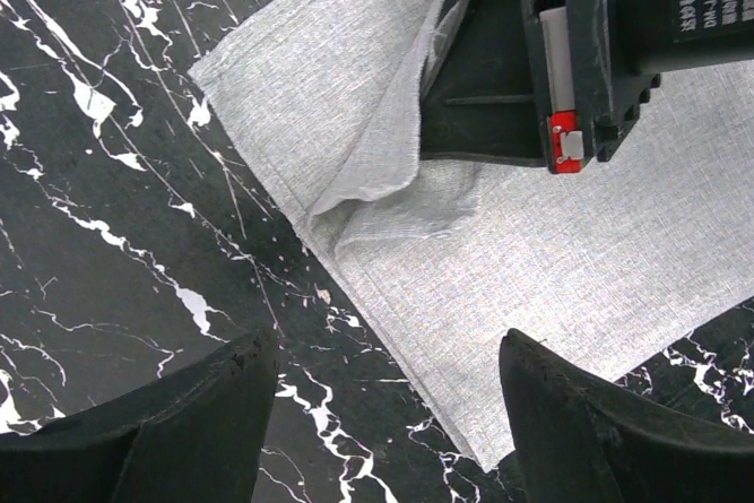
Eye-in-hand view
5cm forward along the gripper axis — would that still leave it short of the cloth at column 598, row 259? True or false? true
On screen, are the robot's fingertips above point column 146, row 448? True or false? true
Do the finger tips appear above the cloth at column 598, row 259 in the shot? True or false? false
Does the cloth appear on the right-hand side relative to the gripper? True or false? true
